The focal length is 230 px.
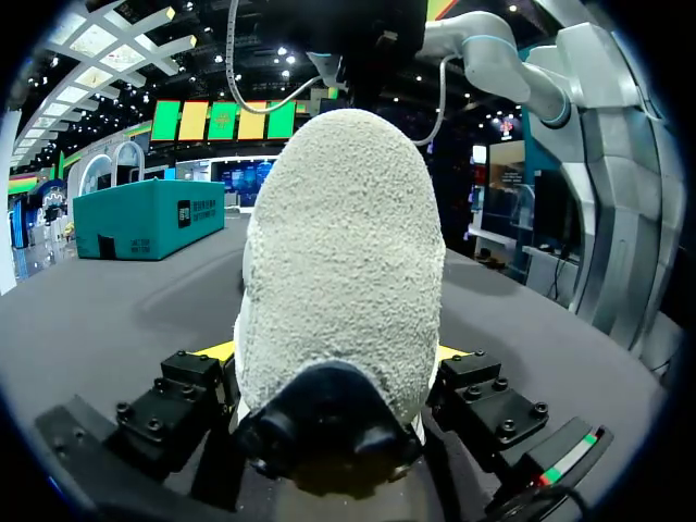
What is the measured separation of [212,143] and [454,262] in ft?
20.198

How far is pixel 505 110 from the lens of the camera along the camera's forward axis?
3.192m

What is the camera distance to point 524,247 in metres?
0.915

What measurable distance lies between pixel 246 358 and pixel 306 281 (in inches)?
1.21

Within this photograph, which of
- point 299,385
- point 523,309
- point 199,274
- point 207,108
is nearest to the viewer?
point 299,385

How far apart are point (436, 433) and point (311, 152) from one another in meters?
0.137

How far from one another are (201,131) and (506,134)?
7.083m

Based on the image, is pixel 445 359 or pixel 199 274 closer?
pixel 445 359

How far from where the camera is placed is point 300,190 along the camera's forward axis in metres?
0.066

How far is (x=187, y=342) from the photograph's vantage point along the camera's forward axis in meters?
0.141

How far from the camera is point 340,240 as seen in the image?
0.063 m

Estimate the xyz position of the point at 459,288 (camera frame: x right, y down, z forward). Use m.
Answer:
(0.164, 0.040, 0.281)

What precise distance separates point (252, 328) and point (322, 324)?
0.83 inches

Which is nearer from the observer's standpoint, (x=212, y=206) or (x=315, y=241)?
(x=315, y=241)

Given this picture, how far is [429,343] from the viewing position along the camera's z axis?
0.207 ft

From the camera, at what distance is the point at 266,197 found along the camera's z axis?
6.7 cm

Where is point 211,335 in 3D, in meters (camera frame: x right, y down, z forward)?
(-0.101, 0.061, 0.156)

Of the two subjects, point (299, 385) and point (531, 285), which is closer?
point (299, 385)

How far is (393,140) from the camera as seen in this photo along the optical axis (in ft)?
0.224

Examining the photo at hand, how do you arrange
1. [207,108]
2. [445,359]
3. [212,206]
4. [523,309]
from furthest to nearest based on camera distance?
[207,108], [212,206], [523,309], [445,359]

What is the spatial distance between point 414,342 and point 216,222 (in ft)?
2.129

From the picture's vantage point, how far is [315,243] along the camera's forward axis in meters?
0.063

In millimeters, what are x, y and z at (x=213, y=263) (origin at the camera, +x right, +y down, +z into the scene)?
(-196, 7, 324)
